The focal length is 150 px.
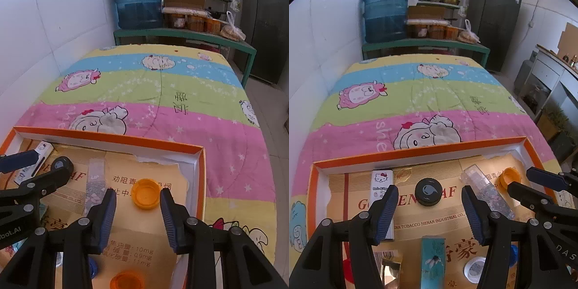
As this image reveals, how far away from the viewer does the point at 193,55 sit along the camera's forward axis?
0.386 m

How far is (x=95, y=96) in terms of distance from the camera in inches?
10.42

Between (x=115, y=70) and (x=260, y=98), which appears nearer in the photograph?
(x=115, y=70)

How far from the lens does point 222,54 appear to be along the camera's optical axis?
1455 millimetres

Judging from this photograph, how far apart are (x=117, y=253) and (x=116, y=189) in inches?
2.67

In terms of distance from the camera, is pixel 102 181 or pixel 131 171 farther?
pixel 131 171

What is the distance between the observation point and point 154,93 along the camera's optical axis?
260mm

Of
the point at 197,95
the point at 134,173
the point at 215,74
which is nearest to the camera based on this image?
the point at 134,173

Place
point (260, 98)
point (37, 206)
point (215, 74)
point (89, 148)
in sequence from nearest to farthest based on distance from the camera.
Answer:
point (37, 206) → point (89, 148) → point (215, 74) → point (260, 98)

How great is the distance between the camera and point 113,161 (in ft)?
0.572

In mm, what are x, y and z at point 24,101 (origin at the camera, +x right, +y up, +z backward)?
(-297, 115, -276)

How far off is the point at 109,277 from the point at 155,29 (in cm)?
92.7

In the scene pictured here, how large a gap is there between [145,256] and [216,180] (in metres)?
0.114

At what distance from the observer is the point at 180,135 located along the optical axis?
0.199 metres

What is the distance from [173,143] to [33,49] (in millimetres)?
417

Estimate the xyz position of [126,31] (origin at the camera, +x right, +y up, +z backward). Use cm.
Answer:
(-9.0, 63.5, -66.1)

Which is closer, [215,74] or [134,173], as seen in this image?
[134,173]

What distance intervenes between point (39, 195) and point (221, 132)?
0.753 ft

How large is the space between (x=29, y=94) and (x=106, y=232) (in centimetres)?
39.0

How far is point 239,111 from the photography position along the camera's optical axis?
23.0 cm

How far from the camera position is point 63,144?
0.194 m

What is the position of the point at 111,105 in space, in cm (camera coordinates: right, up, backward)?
(-5.5, 6.6, -24.3)

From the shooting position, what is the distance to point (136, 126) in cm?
21.1
